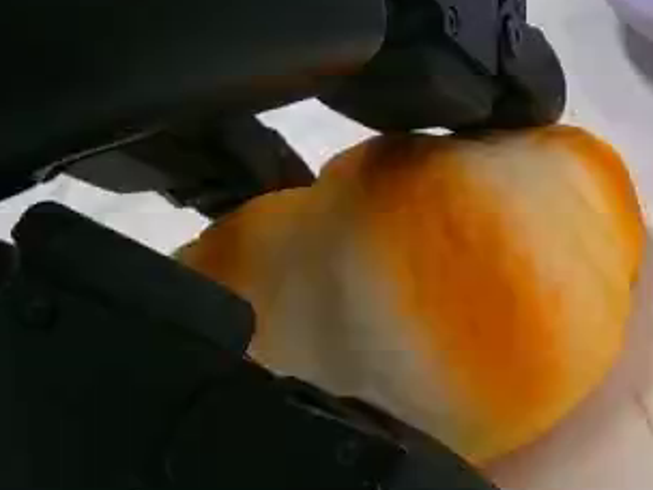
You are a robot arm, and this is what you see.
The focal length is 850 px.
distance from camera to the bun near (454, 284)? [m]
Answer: 0.127
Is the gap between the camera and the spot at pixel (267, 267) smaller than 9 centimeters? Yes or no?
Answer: no
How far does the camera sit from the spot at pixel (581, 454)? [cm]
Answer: 13.7
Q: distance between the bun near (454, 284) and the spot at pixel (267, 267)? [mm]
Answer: 31
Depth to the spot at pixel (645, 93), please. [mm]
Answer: 213
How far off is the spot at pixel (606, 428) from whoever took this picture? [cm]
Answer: 13.8
